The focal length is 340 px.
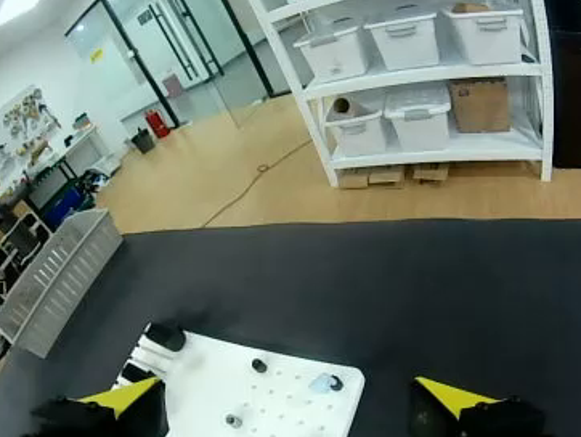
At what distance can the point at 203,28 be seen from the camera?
3.18 m

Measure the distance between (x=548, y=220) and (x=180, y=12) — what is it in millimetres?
3221

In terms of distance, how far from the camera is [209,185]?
2.53 metres

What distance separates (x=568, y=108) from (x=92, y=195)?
4.51 metres

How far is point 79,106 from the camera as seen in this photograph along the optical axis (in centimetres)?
383.5

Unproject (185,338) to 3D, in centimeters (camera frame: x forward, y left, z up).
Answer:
(36.0, 12.2, -13.5)

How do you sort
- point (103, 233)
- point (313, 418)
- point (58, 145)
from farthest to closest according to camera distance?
point (58, 145) → point (103, 233) → point (313, 418)

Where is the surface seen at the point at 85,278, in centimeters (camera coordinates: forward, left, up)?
(58.2, 40.9, -10.6)

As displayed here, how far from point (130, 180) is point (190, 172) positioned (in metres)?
1.07

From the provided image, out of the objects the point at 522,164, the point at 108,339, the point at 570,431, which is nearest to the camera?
the point at 570,431

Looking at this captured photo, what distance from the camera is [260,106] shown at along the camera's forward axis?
352.6 cm

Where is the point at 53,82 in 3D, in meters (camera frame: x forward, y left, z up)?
(3.416, 3.081, 1.910)

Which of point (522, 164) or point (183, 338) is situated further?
point (522, 164)

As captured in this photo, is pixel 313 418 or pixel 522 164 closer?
pixel 313 418

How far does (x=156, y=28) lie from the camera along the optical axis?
3399 mm

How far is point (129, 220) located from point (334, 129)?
198.6 cm

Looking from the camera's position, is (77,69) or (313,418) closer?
(313,418)

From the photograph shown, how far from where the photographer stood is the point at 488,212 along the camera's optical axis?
1295mm

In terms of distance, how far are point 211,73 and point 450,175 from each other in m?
2.77

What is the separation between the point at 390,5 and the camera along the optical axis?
147.5 cm

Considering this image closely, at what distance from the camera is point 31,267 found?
64.0 centimetres

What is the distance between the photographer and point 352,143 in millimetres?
1664

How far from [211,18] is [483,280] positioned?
3.73 meters
